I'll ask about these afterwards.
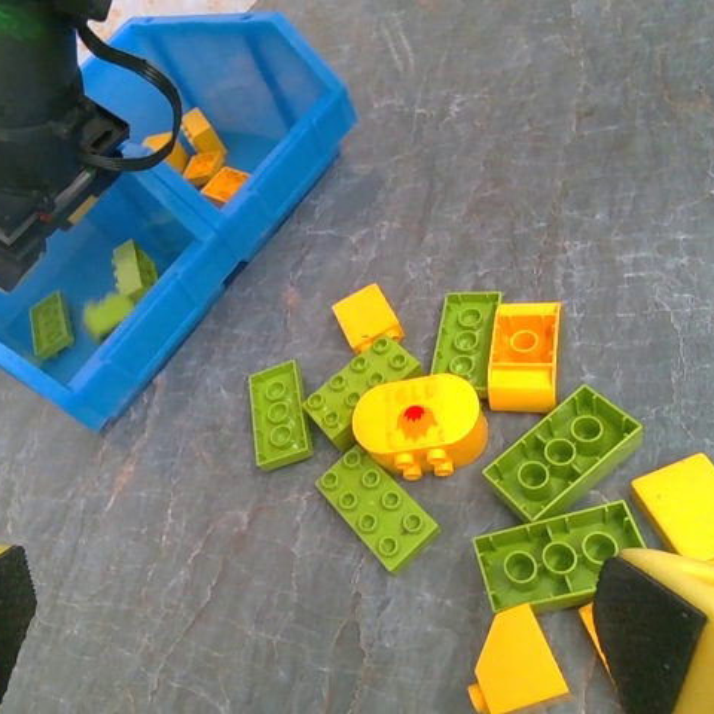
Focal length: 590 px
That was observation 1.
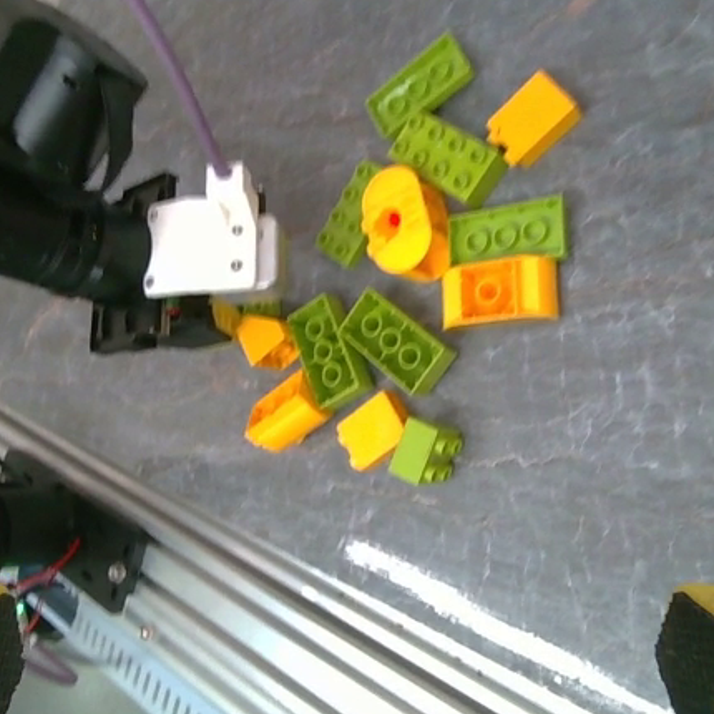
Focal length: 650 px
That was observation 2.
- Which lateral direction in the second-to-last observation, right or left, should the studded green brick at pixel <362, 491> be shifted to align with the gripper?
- Left.
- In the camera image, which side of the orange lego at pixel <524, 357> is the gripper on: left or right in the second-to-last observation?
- Left.
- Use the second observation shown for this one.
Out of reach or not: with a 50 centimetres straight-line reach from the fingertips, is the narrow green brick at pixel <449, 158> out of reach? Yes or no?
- No.
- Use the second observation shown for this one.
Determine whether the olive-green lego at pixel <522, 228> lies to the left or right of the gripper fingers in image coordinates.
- Right.
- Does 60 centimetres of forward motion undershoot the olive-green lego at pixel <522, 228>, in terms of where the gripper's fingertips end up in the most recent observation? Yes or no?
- No.
